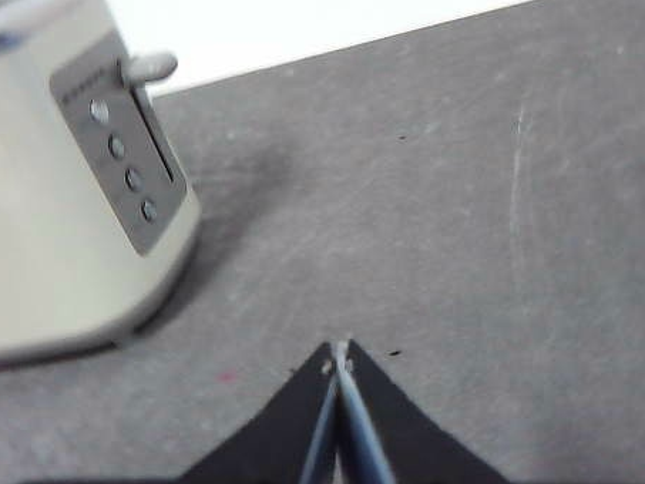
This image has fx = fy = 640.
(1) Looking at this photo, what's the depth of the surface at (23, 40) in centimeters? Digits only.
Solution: 31.2
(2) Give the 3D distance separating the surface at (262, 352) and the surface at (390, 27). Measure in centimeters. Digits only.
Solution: 51.0
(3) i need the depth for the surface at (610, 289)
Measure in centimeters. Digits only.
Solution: 30.1
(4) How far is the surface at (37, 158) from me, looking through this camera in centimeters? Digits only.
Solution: 31.7
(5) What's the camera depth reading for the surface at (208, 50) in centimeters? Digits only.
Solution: 77.3
